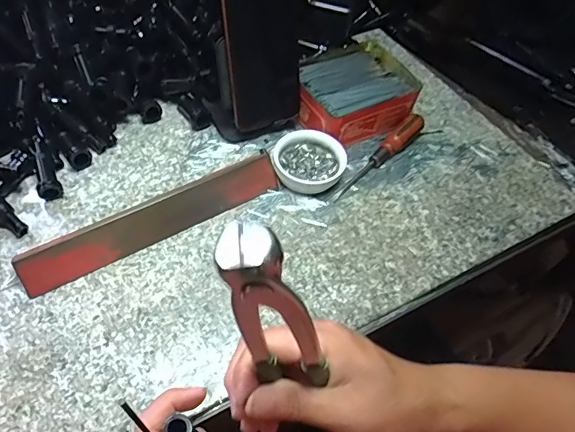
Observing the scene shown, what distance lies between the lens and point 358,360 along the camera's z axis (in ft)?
0.831

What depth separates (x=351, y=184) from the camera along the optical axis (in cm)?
49.4

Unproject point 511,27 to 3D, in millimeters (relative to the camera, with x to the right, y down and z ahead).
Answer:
(286, -240, 664)

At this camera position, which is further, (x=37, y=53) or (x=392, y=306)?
(x=37, y=53)

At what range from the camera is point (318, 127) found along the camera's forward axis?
1.678 ft

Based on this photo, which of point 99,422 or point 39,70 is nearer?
point 99,422

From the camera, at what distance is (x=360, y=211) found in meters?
0.477

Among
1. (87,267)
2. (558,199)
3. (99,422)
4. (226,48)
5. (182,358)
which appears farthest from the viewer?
(558,199)

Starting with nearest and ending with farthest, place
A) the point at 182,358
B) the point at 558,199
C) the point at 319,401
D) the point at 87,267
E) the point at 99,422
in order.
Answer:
the point at 319,401 < the point at 99,422 < the point at 182,358 < the point at 87,267 < the point at 558,199

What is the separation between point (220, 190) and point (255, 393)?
24.3 cm

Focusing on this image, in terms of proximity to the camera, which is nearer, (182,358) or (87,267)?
(182,358)

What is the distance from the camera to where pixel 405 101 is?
1.737 ft

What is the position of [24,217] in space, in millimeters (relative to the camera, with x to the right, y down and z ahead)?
(-256, 1, 414)

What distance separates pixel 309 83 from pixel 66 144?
0.272 meters

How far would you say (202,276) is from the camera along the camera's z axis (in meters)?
0.404

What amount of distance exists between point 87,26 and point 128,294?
12.25 inches

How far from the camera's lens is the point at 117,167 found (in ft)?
1.544

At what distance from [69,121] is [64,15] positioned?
120 millimetres

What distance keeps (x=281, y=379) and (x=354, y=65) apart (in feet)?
1.350

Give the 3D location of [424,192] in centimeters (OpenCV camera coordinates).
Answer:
(14.1, -2.2, 50.6)

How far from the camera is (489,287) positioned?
0.882 metres

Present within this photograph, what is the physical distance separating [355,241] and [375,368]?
0.208m

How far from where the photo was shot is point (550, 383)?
32.3cm
